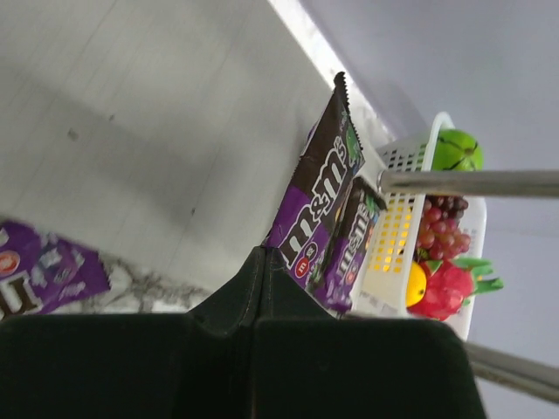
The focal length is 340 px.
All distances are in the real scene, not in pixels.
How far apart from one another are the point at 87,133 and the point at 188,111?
57 millimetres

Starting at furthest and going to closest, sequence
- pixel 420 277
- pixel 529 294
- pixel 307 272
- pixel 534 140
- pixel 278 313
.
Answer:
pixel 529 294 > pixel 534 140 > pixel 420 277 > pixel 307 272 > pixel 278 313

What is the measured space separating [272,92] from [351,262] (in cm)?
16.9

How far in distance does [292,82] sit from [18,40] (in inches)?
6.80

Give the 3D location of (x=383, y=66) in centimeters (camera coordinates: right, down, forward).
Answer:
(12.7, -18.5, 42.7)

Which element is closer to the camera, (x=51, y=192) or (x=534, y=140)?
(x=51, y=192)

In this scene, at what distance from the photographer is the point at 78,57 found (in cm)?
15.3

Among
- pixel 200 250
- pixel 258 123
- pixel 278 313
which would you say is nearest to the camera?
pixel 278 313

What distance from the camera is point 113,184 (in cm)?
16.9

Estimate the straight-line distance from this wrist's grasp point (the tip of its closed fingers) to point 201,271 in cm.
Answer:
7.8

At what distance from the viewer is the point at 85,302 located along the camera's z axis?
8.80 inches

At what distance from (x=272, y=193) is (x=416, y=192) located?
0.605 feet

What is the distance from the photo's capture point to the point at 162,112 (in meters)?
0.19

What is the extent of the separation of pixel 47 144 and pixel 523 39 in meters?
0.42

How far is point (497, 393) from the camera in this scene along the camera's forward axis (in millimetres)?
732

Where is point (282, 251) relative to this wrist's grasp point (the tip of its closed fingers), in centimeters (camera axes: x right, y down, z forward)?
(0.7, -0.2, 0.3)

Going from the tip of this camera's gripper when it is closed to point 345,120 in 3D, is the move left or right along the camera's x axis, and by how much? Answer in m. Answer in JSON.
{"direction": "right", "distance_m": 0.039}

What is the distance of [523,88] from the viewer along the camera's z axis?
1.282ft

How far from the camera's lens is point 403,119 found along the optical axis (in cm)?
51.5

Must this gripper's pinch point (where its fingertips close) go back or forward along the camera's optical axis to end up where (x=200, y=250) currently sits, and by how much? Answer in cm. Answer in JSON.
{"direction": "forward", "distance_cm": 6.1}

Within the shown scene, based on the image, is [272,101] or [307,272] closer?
[307,272]

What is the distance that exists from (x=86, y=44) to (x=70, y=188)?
0.07 m

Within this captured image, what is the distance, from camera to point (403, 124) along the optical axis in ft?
1.73

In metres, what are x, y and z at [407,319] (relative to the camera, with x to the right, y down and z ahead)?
(0.012, 0.010, 0.033)

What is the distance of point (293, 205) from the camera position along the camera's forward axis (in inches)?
6.00

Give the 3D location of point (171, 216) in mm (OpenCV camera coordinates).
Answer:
(-63, 2, 194)

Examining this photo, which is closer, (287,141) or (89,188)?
(89,188)
